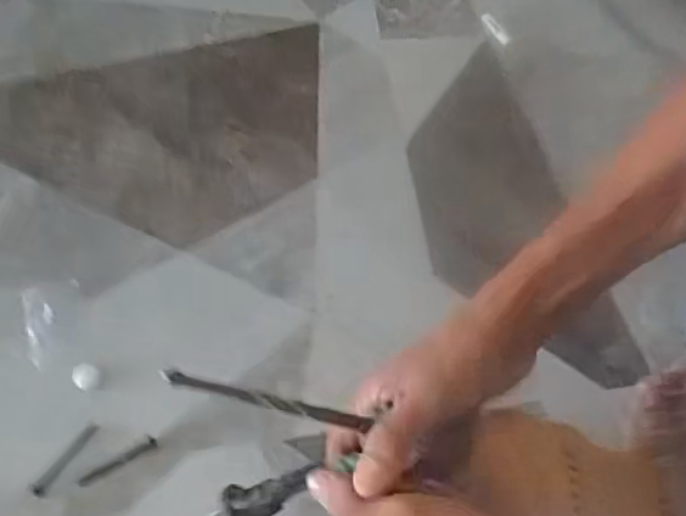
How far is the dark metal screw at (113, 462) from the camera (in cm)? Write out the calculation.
Endpoints: (77, 482), (156, 439)
Real size ≈ 6.4 cm
Size in the image = √((156 − 77)² + (482 − 439)²) = 90 px
Focal length ≈ 700 px
Depth = focal length × real size / size in the image = 700 × 6.4 / 90 = 49.8 cm
